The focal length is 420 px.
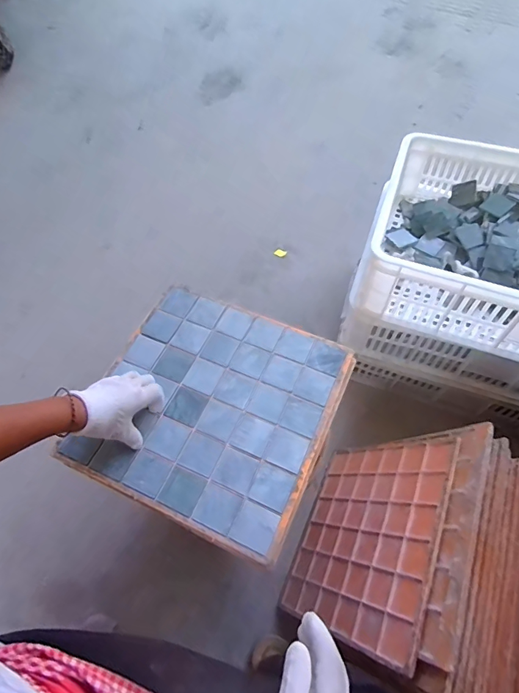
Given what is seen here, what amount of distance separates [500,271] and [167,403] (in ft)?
2.093

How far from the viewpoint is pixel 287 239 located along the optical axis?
4.192ft

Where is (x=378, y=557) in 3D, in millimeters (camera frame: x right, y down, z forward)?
(183, 323, 637)

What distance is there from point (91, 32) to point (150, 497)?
1.756 metres

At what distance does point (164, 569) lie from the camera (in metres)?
0.808

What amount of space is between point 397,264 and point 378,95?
126.7cm

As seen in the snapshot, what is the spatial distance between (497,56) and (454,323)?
1.670 m

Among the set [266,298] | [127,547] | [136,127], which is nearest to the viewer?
[127,547]

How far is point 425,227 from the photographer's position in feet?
2.841

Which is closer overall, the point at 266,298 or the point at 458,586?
the point at 458,586

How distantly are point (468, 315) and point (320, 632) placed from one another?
55.1 cm

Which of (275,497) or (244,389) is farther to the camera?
(244,389)

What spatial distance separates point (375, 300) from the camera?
0.744 m

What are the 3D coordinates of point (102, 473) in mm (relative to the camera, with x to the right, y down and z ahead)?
(-208, 169, 553)

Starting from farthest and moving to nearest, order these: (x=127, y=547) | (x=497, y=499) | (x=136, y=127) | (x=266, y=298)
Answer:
(x=136, y=127)
(x=266, y=298)
(x=127, y=547)
(x=497, y=499)

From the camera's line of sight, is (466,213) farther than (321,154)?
No

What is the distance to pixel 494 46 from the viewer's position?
1.772 m

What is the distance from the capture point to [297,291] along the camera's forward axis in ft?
3.902

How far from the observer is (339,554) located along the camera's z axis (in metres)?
0.711

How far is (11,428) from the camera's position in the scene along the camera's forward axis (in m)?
0.413

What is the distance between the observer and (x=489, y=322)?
69.4 centimetres

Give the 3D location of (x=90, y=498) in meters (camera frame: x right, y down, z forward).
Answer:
(-0.359, 0.323, 0.881)

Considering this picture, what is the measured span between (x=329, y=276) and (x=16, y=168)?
95.9 cm
